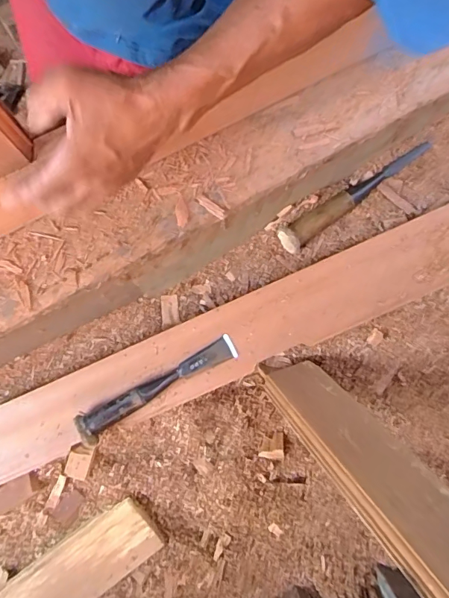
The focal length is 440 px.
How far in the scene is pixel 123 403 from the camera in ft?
1.954

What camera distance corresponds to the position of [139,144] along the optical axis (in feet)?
1.178

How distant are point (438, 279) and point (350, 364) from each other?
0.170m

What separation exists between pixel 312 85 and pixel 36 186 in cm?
34.4

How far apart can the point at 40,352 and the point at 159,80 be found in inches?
18.83

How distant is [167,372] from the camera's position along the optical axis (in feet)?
2.047

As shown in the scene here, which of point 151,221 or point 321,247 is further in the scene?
point 321,247

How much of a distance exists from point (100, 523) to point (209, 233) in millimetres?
436

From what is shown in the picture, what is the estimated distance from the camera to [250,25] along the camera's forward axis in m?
0.331

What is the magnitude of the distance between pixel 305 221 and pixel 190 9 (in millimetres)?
319

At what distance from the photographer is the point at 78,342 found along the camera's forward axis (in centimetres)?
68.0

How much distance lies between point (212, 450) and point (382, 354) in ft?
0.932

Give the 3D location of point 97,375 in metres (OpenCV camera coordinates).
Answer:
(-0.182, 0.109, 0.635)

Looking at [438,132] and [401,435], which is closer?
[401,435]

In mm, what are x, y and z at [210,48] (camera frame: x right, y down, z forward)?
(-11, -191, 338)

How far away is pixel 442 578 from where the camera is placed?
1.187 ft

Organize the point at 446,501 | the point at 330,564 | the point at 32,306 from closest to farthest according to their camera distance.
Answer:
the point at 446,501
the point at 32,306
the point at 330,564

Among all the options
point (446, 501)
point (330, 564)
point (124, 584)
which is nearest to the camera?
point (446, 501)

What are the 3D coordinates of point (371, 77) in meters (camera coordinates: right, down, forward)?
(0.175, -0.263, 0.527)

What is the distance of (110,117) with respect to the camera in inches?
13.19

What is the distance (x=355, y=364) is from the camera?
2.127 feet

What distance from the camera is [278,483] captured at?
0.628 meters

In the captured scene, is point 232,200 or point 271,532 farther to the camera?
point 271,532
